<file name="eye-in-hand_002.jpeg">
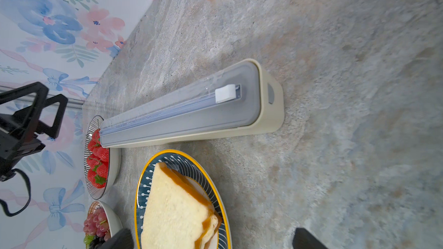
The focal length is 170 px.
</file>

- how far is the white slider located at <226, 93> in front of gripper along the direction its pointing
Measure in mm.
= 82
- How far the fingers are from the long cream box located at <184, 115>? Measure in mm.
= 128
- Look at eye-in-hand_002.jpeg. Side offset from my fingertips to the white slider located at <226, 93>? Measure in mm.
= right 7
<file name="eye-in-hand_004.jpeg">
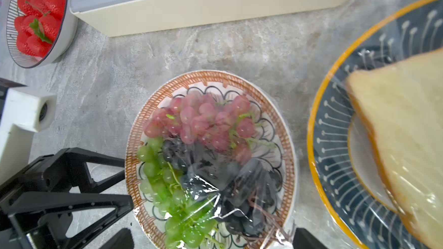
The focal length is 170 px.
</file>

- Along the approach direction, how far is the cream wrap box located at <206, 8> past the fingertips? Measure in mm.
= 185
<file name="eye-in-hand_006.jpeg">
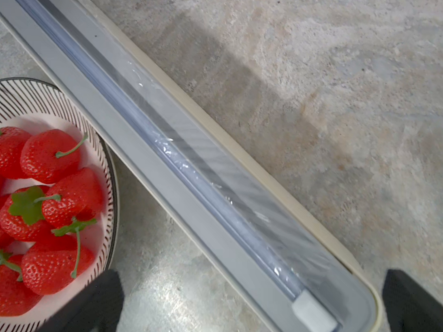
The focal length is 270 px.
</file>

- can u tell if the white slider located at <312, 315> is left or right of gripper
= right
